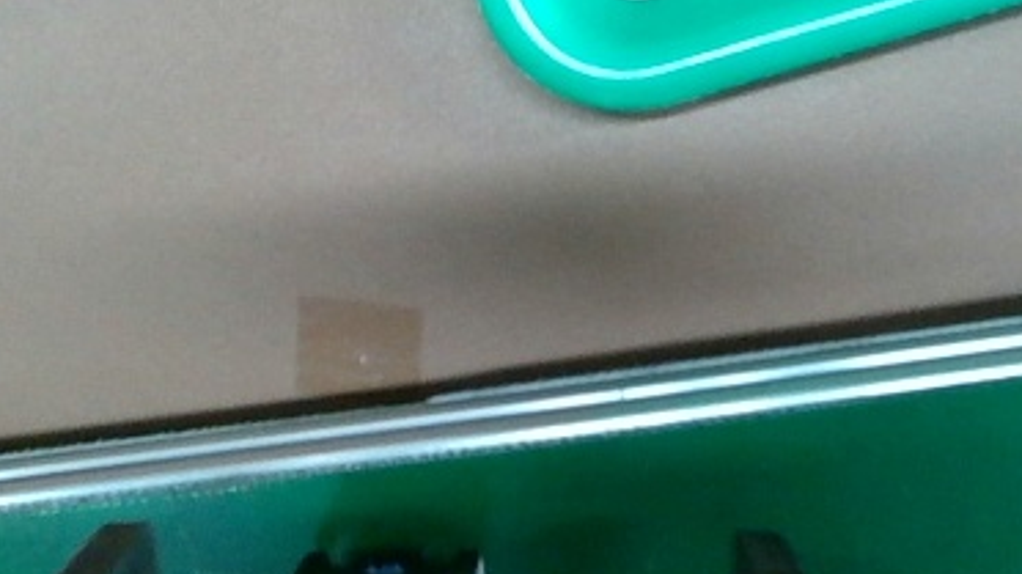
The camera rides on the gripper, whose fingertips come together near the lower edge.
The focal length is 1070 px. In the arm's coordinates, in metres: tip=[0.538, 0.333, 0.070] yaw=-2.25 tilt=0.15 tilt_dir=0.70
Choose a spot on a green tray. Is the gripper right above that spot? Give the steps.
Green tray: pixel (572, 9)
Spot straight below the gripper: (453, 564)
Offset right in the picture ≈ 0.013 m
Offset up in the picture ≈ 0.089 m
Picture right, in the arm's axes = (cos(yaw), sin(yaw)) = (cos(-2.25), sin(-2.25)) = (-0.628, -0.778)
Picture up, in the arm's axes = (-sin(yaw), cos(yaw)) = (0.778, -0.628)
Move = offset right × picture right + offset up × picture up = 0.013 × (-0.628, -0.778) + 0.089 × (0.778, -0.628) = (0.061, -0.066) m
New position = tip + move = (0.538, 0.333) + (0.061, -0.066) = (0.599, 0.267) m
Distance to move = √(0.061² + (-0.066)²) = 0.090 m
Lined up (within 0.02 m)? 0.090 ≥ 0.02, so no
